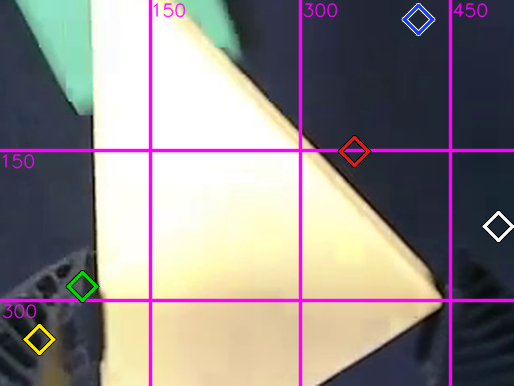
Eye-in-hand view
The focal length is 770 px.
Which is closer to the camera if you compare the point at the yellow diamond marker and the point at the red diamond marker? The point at the yellow diamond marker.
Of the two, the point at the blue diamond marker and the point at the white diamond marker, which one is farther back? The point at the white diamond marker.
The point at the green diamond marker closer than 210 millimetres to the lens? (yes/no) Yes.
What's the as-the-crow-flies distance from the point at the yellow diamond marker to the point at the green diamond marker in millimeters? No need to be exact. About 12 millimetres.
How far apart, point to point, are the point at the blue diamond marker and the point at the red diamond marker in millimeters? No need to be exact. About 31 millimetres.
